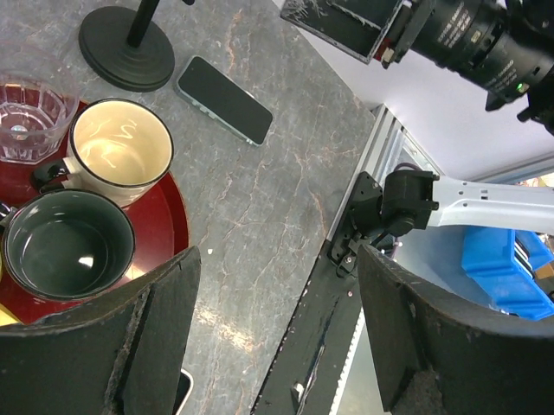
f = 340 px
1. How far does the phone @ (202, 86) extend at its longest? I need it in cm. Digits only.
14.6
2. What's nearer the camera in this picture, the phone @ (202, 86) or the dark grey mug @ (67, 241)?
dark grey mug
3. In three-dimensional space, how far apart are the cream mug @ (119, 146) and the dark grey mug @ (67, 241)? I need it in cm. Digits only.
11.3
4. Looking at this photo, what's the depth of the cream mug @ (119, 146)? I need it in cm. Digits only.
37.0
